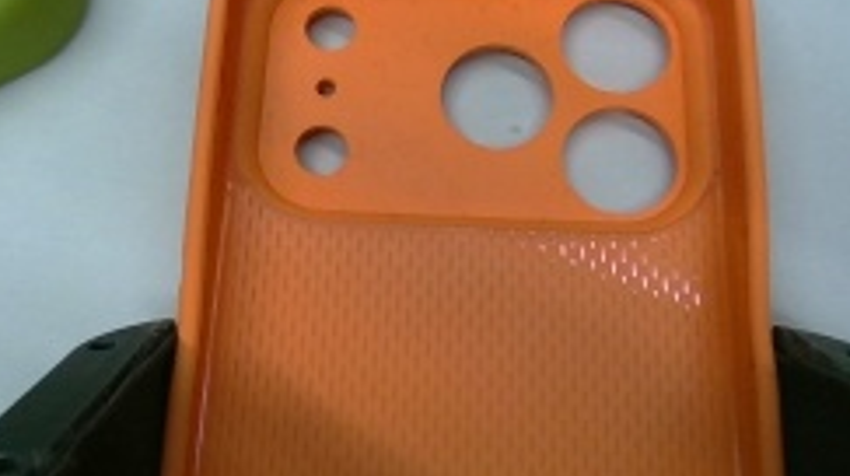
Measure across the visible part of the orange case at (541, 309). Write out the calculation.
True size ≈ 6.5 cm
Edges: (183, 309), (764, 309)
Size in pixels = 764 − 183 = 581 px
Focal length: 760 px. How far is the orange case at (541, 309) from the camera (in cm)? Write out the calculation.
Depth = focal length × true size / size in pixels = 760 × 6.5 / 581 = 8.5 cm
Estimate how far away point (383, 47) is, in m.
0.10
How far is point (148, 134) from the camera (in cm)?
11.6
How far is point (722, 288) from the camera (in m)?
0.09
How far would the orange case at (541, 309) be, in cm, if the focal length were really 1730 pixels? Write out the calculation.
Depth = focal length × true size / size in pixels = 1730 × 6.5 / 581 = 19.4 cm
